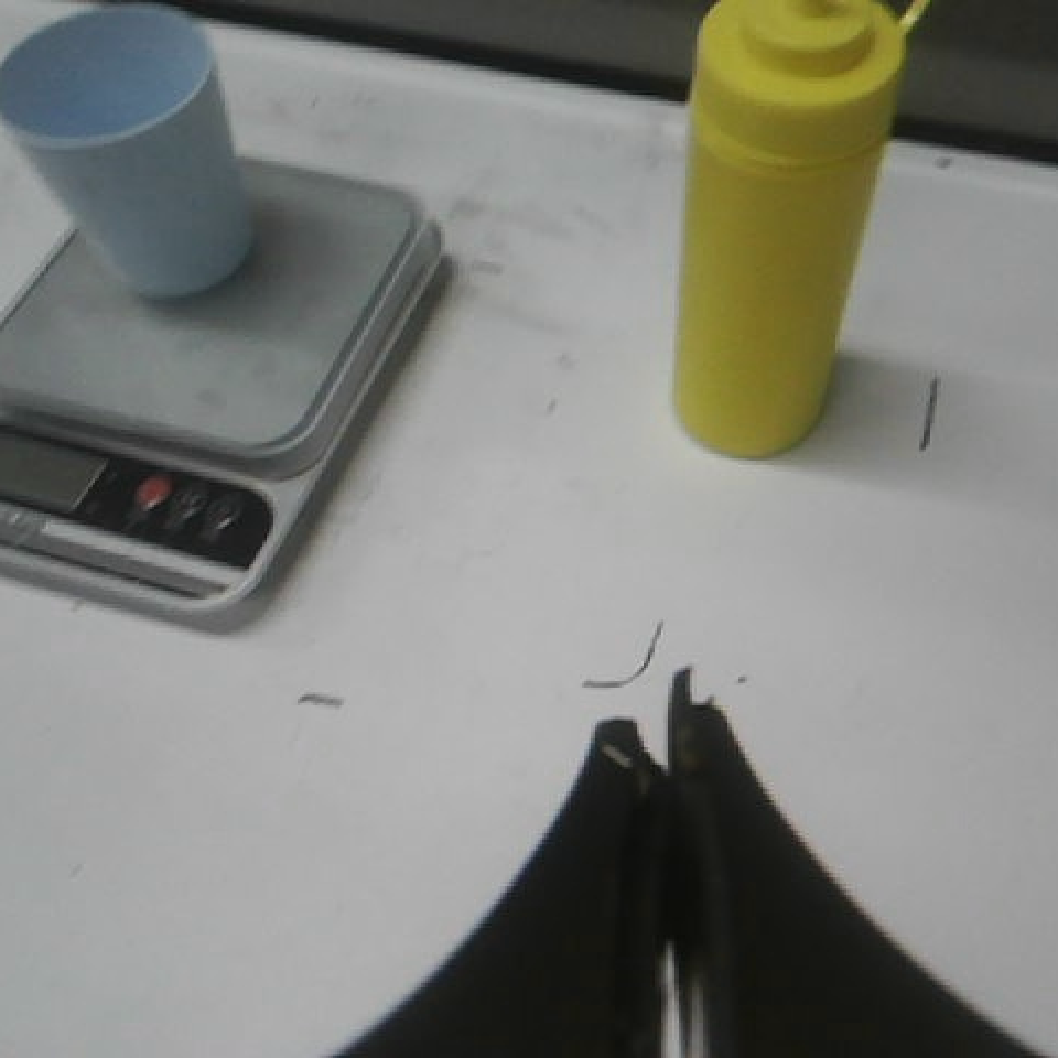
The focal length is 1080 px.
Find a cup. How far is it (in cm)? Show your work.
Position in the image: (133, 144)
Opposite edges: (62, 204), (221, 89)
Span in pixels = √((221 - 62)² + (204 - 89)²) = 196 px
Real span ≈ 6.9 cm
Depth = focal length × real span / span in pixels = 1080 × 6.9 / 196 = 38.0 cm
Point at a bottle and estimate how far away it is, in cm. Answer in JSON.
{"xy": [781, 221], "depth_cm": 33.2}
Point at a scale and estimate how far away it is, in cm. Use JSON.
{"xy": [190, 397], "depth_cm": 40.8}
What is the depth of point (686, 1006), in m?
0.092
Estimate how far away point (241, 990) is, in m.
0.327
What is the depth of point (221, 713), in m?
0.377
